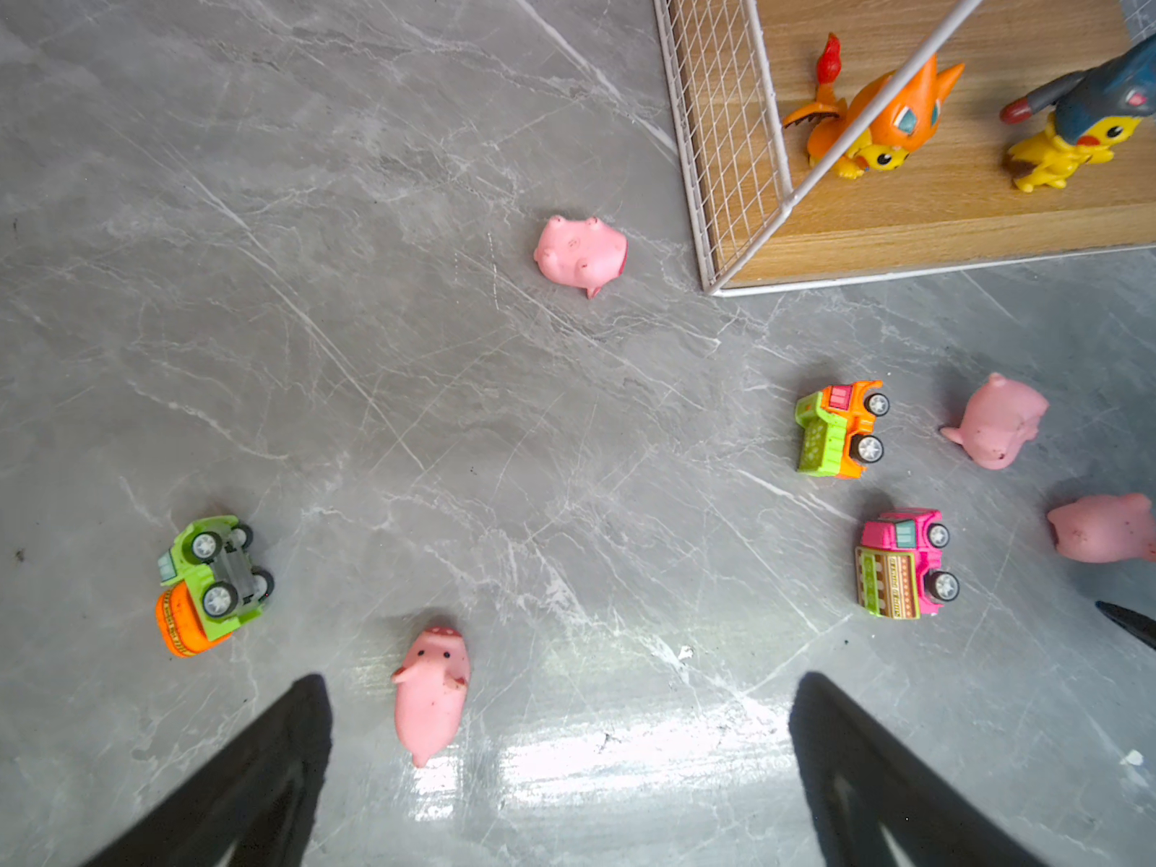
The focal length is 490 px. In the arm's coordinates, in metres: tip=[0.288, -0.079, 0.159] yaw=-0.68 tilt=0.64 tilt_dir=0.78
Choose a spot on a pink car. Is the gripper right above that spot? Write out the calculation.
Pink car: at (907, 585)
Going straight down, the gripper lands at: (534, 589)
Gap right in the picture ≈ 0.177 m
Gap up in the picture ≈ 0.002 m
Picture right, in the arm's axes = (cos(yaw), sin(yaw)) = (cos(-0.68), sin(-0.68)) = (0.778, -0.629)
Picture up, in the arm's axes = (-sin(yaw), cos(yaw)) = (0.629, 0.778)
Move = gap right × picture right + gap up × picture up = 0.177 × (0.778, -0.629) + 0.002 × (0.629, 0.778) = (0.139, -0.110) m
Goal = tip + move = (0.288, -0.079) + (0.139, -0.110) = (0.427, -0.189) m
Distance to move = √(0.139² + (-0.110)²) = 0.177 m
Lined up (within 0.02 m)? 0.177 ≥ 0.02, so no
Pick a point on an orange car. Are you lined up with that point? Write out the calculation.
Orange car: at (839, 413)
Going straight down, the gripper lands at: (534, 589)
Gap right in the picture ≈ 0.151 m
Gap up in the picture ≈ 0.079 m
Picture right, in the arm's axes = (cos(yaw), sin(yaw)) = (cos(-0.68), sin(-0.68)) = (0.778, -0.629)
Picture up, in the arm's axes = (-sin(yaw), cos(yaw)) = (0.629, 0.778)
Move = gap right × picture right + gap up × picture up = 0.151 × (0.778, -0.629) + 0.079 × (0.629, 0.778) = (0.167, -0.034) m
Goal = tip + move = (0.288, -0.079) + (0.167, -0.034) = (0.455, -0.113) m
Distance to move = √(0.167² + (-0.034)²) = 0.170 m
Lined up (within 0.02 m)? 0.170 ≥ 0.02, so no
